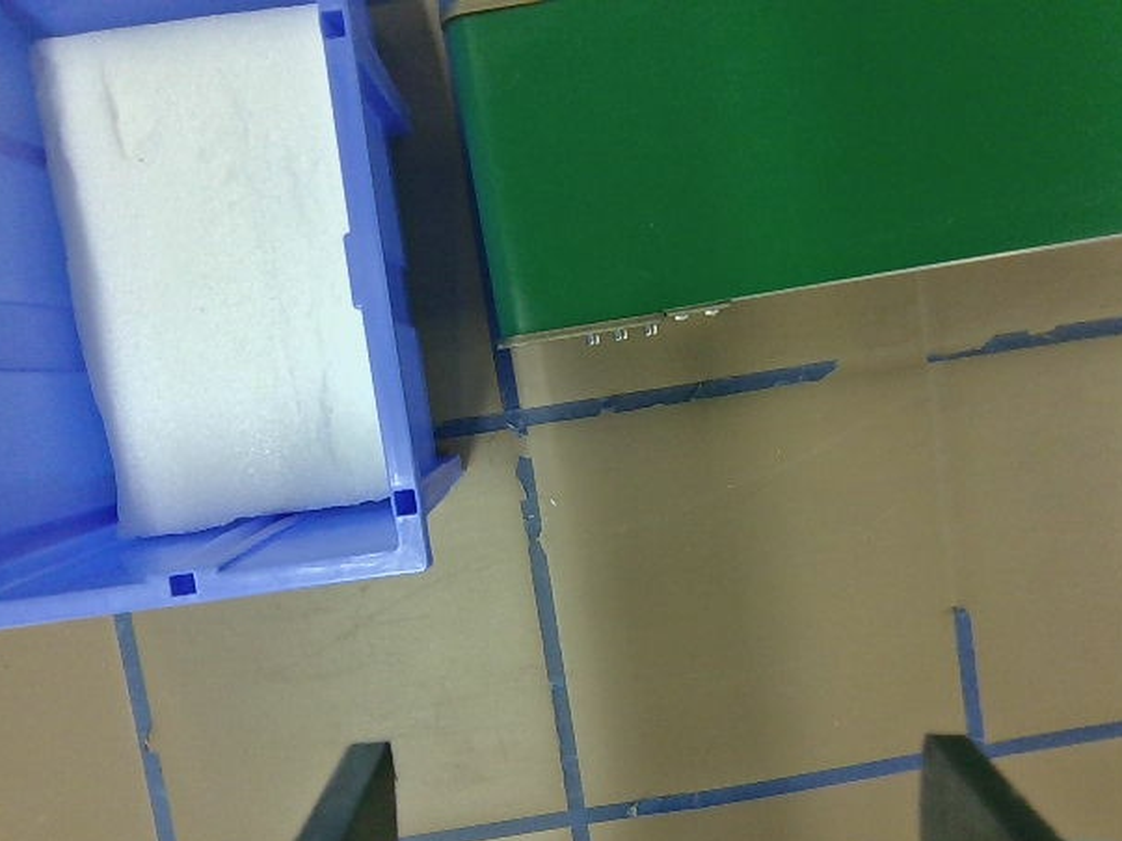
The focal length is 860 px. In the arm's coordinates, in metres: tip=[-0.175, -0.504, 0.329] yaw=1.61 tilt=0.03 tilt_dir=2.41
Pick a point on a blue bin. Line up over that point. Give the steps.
Blue bin: pixel (54, 557)
Spot straight below the gripper: (593, 500)
Gap right in the image ≈ -0.261 m
Gap up in the image ≈ -0.011 m
Image right, in the arm's axes = (cos(yaw), sin(yaw)) = (cos(1.61), sin(1.61)) = (-0.039, 0.999)
Image up, in the arm's axes = (-sin(yaw), cos(yaw)) = (-0.999, -0.039)
Move = gap right · image right + gap up · image up = -0.261 · (-0.039, 0.999) + (-0.011) · (-0.999, -0.039) = (0.021, -0.260) m
Goal = tip + move = (-0.175, -0.504) + (0.021, -0.260) = (-0.154, -0.764) m
Distance to move = √(0.021² + (-0.260)²) = 0.261 m
Lined up already (within 0.02 m)? 0.261 ≥ 0.02, so no
